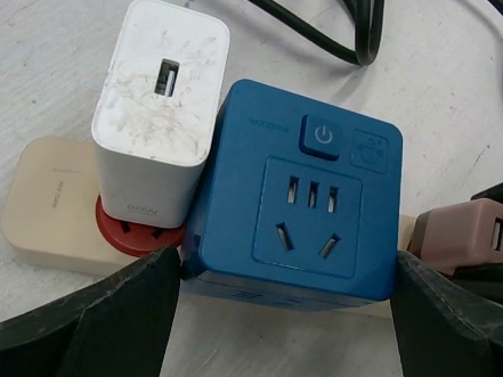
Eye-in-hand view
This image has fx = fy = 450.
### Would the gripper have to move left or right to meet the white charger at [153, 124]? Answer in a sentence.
To line up with the white charger at [153, 124], the gripper must shift left.

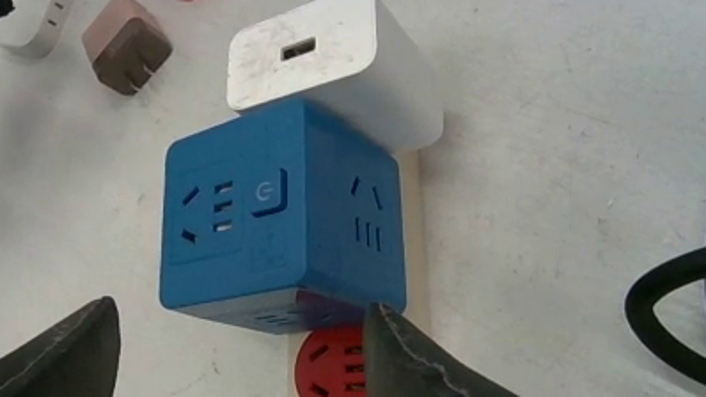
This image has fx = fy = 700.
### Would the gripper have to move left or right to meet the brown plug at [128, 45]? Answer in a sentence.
To line up with the brown plug at [128, 45], the gripper must shift left.

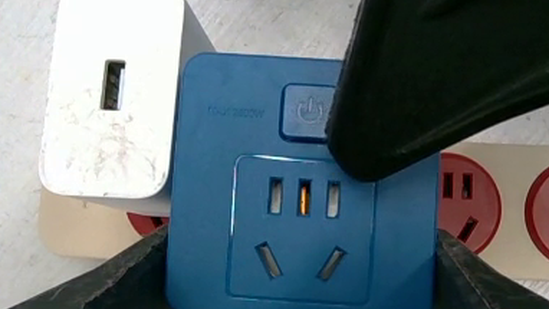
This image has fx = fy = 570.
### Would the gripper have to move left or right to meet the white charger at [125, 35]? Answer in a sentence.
To line up with the white charger at [125, 35], the gripper must shift left.

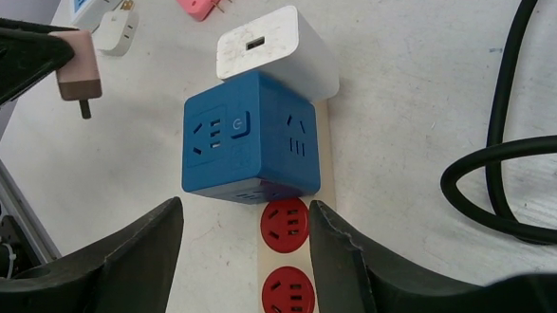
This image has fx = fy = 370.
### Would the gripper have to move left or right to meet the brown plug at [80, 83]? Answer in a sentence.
To line up with the brown plug at [80, 83], the gripper must shift left.

